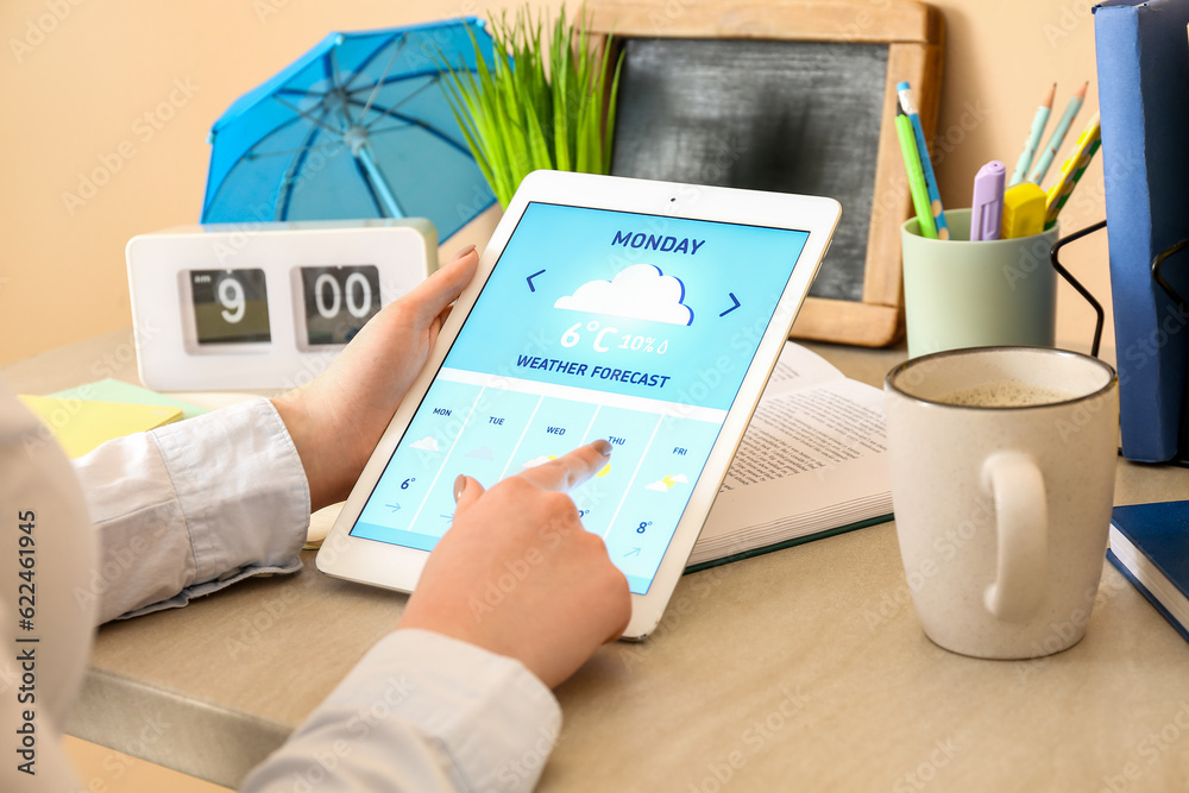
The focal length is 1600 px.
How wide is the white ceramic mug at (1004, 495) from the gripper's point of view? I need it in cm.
Probably around 8.6 centimeters.
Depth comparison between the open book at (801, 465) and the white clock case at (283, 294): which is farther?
I think the white clock case.
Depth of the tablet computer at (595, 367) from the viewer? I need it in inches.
29.4 inches, roughly.
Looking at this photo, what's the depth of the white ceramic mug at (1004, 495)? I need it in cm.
The white ceramic mug at (1004, 495) sits about 59.9 centimeters away.
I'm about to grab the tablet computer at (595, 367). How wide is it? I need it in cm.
Close to 16.1 centimeters.
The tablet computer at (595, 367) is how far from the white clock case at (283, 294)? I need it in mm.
About 317 millimeters apart.
